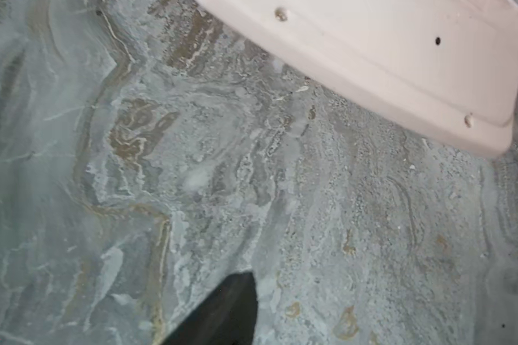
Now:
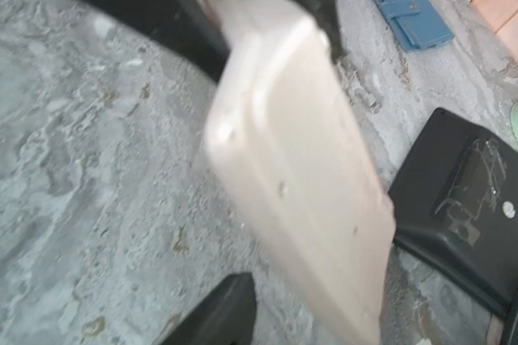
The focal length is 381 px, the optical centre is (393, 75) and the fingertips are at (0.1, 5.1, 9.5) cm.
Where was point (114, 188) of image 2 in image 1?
[296, 197]
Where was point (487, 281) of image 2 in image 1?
out of view
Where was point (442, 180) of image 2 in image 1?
out of view
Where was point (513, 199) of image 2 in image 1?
out of view
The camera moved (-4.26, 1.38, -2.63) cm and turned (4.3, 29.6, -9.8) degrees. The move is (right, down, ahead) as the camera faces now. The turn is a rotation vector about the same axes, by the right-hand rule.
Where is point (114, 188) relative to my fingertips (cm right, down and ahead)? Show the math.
Same point in image 1: (296, 197)
Lens distortion: small
With the camera's turn undone = (296, 197) rotated by (-4.3, -29.6, 9.8) degrees = (-17, 235)
Shift in x = -17 − 114 = -131 px
Pixels from centre = -17 − 393 = -410 px
Depth = (focal length × move right − pixels from centre × move ahead) ÷ shift = (381 × (-4.26) − (-410) × (-2.63)) ÷ (-131) = (-1623.06 − 1078.3) ÷ (-131) = -2701.36 ÷ (-131) = 20.6 cm
Right of the camera ≈ -15.1 cm
Down from the camera ≈ 5.7 cm
Offset = (right, down, depth) − fingertips = (-15.1, 5.7, 20.6) − (0.1, 5.1, 9.5) = (-15.2, 0.6, 11.1) cm
Would the fingertips close on that exact spot? no
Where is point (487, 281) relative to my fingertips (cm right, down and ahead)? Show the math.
Same point in image 1: out of view, so can't triangulate
Depth by eye ≈ 27.0 cm
Right of the camera ≈ 6.7 cm
Down from the camera ≈ 13.6 cm
Offset = (right, down, depth) − fingertips = (6.7, 13.6, 27.0) − (0.1, 5.1, 9.5) = (6.6, 8.5, 17.5) cm
Would the fingertips close on that exact spot? no
